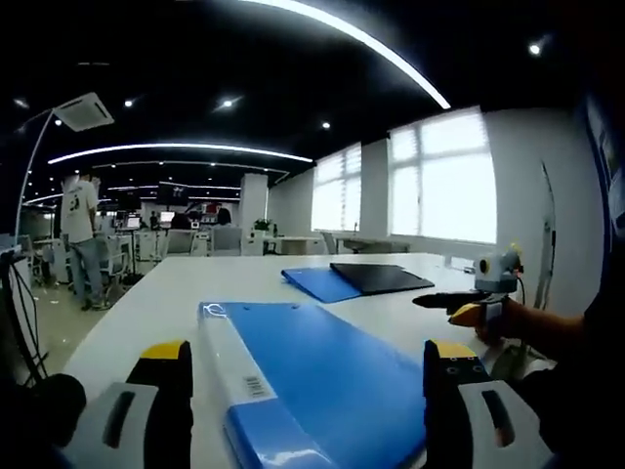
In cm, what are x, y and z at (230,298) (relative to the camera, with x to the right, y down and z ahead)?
(-18.6, 11.8, 45.2)

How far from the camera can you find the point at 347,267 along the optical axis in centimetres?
72.7

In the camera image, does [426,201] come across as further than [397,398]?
Yes

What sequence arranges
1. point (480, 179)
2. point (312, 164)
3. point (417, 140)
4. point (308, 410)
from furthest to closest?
point (312, 164), point (417, 140), point (480, 179), point (308, 410)

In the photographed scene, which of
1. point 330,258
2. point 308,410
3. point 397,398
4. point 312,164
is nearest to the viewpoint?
point 308,410

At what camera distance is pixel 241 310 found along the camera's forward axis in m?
0.30

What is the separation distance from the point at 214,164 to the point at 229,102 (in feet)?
9.16

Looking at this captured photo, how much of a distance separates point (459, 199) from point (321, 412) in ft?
8.99

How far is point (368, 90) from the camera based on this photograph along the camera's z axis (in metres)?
2.22

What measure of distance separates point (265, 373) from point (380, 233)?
3341 millimetres

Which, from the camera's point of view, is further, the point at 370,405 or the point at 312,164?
the point at 312,164

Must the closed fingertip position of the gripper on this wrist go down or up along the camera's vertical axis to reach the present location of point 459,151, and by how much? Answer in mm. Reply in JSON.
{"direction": "up", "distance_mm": 1282}

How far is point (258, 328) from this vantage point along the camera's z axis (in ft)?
0.84

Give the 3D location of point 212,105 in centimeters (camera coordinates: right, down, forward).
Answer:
(-156.6, -229.9, 244.9)

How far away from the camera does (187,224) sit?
93.95 inches

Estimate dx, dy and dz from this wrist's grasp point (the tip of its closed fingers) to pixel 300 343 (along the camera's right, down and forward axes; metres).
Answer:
(-0.010, 0.069, 0.117)

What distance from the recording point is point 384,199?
3.15 metres

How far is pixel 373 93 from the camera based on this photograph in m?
2.28

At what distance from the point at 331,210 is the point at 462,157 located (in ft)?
10.06

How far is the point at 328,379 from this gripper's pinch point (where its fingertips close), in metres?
0.10

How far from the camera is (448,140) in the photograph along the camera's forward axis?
2.01 meters

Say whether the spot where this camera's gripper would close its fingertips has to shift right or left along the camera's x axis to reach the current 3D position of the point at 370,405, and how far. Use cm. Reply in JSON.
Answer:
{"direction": "right", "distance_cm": 5.6}

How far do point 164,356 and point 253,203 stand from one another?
6.69m

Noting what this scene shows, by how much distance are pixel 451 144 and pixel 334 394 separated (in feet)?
9.84

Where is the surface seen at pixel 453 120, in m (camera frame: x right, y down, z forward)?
(1.930, -1.717, 1.868)

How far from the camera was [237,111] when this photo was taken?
9.191 feet

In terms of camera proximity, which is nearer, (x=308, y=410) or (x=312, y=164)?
(x=308, y=410)
